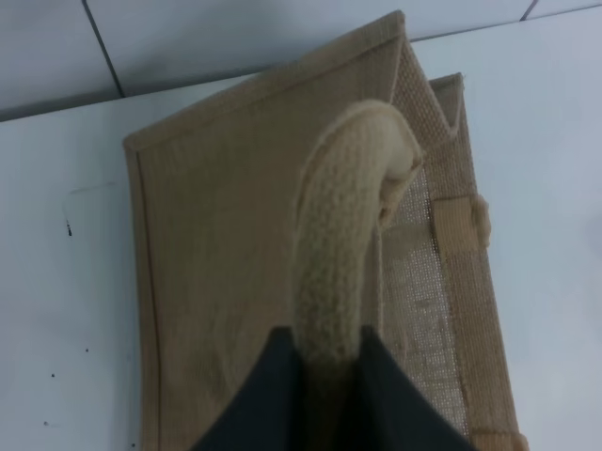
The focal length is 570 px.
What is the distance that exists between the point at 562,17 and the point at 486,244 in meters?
0.26

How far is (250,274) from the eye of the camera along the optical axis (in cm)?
42.0

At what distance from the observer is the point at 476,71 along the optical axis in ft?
1.81

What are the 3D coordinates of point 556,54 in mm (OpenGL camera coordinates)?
(250, 164, -564)

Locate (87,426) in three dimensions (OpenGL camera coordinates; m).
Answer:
(-0.167, -0.160, -0.454)

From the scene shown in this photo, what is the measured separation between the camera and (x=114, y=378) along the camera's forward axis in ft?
1.52

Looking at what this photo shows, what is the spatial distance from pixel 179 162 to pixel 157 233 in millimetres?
61

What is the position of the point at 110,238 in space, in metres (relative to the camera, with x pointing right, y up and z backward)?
(-0.161, -0.013, -0.488)

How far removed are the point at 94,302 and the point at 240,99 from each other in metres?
0.21

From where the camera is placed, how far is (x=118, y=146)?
506 mm

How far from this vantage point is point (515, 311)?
497 millimetres

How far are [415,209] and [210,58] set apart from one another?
0.727 ft

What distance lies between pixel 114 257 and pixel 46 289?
5.8cm

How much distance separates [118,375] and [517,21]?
1.618 ft

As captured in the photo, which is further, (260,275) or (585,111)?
(585,111)

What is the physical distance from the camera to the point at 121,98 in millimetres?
529

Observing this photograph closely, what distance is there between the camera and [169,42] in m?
0.47

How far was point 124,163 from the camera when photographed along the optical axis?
1.652 ft

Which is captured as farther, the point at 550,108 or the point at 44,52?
the point at 550,108

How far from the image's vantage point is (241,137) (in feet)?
1.41

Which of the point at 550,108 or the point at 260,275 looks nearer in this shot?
the point at 260,275
